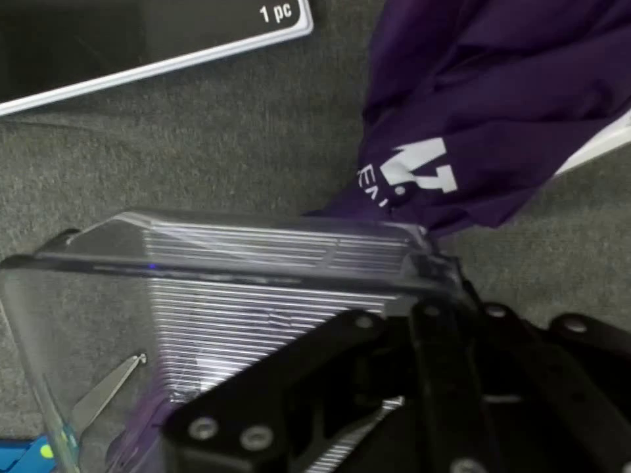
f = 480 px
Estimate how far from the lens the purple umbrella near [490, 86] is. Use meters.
Looks like 0.18m.
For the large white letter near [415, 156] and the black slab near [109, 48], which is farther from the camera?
The black slab, I'd say.
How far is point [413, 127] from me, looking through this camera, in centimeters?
The depth is 20cm.
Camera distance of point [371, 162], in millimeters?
I'd estimate 214mm.
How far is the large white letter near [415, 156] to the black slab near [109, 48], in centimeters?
roughly 16cm
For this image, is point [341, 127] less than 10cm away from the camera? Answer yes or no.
No
